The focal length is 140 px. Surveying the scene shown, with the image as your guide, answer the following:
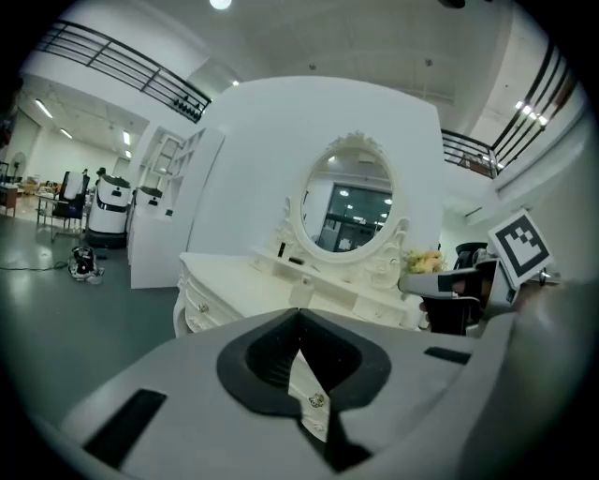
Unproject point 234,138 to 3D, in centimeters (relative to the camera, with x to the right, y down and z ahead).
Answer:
(-67.8, -108.9, 126.2)

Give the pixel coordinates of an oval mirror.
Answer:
(346, 202)

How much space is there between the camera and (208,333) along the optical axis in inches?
2.54

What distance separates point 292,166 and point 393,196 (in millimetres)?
610

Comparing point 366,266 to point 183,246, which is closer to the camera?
point 366,266

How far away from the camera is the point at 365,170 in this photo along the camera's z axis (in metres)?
0.631

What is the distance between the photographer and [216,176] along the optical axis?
1272mm

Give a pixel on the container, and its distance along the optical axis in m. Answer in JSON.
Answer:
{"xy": [302, 292], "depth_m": 0.407}

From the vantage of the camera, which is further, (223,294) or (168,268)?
(168,268)

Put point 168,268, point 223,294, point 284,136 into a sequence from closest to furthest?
1. point 223,294
2. point 284,136
3. point 168,268

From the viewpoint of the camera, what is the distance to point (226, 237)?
1.048 metres

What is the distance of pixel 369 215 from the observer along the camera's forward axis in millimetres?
603

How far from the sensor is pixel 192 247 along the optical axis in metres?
1.323

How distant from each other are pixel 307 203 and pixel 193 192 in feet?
4.313

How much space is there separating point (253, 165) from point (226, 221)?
19.62 inches

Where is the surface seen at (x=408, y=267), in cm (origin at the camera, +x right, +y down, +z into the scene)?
(43.1, 11.1, 46.0)

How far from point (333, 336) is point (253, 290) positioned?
0.425 meters

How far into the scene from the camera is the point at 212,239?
1146mm

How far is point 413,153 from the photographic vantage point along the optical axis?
51.5cm
